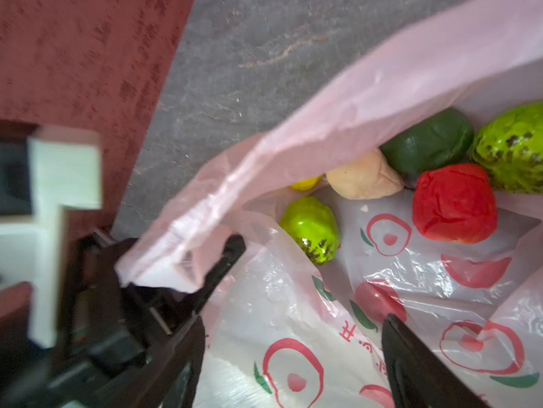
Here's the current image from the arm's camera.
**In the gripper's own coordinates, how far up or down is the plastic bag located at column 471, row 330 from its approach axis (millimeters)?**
The up/down move of the end effector in its own frame that lines it up with the plastic bag located at column 471, row 330 is 115 mm down.

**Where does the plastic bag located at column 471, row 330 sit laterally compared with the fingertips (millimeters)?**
175 mm to the right, approximately.

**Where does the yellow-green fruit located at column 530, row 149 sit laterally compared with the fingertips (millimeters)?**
191 mm to the right, approximately.

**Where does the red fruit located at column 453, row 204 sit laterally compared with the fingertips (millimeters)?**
143 mm to the right, approximately.

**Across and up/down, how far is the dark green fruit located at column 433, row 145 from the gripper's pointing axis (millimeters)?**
The gripper should go 139 mm to the right and 32 mm up.

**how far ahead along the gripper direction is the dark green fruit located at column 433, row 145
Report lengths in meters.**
Still 0.152 m.

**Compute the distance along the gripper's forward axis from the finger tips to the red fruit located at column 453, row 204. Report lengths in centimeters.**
It's 11.0 cm.

